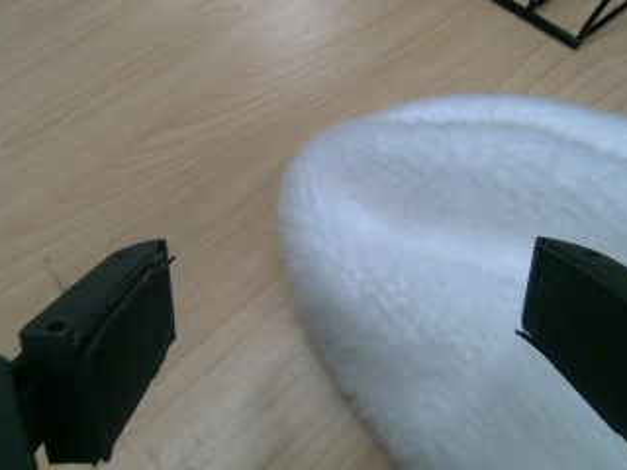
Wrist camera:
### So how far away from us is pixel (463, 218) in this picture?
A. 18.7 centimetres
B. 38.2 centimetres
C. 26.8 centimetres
A. 18.7 centimetres

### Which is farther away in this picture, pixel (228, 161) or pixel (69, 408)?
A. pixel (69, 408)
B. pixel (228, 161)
B. pixel (228, 161)

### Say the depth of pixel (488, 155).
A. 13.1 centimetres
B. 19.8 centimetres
B. 19.8 centimetres

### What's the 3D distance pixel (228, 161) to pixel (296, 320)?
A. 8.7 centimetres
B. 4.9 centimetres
A. 8.7 centimetres

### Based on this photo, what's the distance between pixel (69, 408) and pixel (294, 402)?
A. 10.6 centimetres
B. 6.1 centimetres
A. 10.6 centimetres

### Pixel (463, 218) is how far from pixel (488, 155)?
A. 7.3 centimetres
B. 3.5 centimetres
B. 3.5 centimetres

